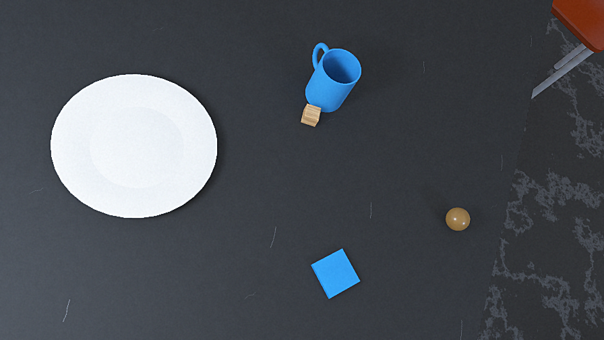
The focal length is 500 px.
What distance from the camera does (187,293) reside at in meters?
0.759

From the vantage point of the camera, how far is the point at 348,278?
0.831 m

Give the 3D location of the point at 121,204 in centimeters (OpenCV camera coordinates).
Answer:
(-27.8, 5.2, 77.0)

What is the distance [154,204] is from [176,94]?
202 mm

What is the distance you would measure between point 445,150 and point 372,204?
21.0cm

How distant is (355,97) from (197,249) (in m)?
0.429

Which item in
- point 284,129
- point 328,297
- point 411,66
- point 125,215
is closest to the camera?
point 125,215

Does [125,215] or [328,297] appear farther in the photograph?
[328,297]

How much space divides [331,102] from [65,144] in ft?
1.489

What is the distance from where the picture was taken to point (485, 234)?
0.946 m

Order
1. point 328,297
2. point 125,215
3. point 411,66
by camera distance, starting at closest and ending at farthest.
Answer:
point 125,215 → point 328,297 → point 411,66

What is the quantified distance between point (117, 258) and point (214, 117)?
29.0cm

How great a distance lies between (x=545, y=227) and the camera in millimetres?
2013

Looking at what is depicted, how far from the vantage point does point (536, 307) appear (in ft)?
6.105

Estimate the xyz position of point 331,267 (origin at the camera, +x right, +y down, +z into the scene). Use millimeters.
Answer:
(49, 162, 830)

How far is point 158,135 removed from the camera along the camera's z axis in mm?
839

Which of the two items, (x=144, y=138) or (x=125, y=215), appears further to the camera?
(x=144, y=138)

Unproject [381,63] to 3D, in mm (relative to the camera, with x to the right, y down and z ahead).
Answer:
(166, -222, 1038)

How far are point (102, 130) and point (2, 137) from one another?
0.474 feet

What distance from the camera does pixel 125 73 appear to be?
87.1cm

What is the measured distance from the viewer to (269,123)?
35.85 inches

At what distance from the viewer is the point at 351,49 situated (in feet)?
3.377
